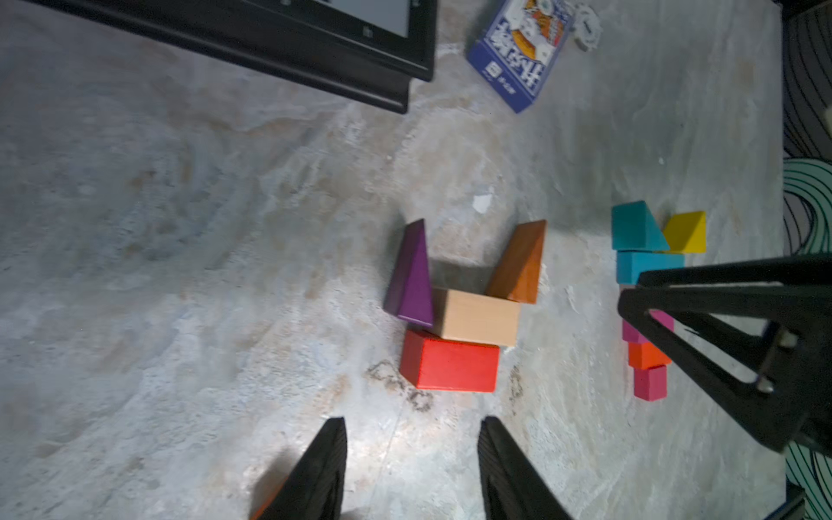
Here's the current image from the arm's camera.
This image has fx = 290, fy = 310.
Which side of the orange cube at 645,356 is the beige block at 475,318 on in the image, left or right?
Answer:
Left
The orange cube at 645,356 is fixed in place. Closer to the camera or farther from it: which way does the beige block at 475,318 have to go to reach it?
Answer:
Farther
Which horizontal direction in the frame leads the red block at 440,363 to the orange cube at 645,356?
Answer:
Right
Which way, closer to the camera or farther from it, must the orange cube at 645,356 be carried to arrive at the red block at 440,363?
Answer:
Closer
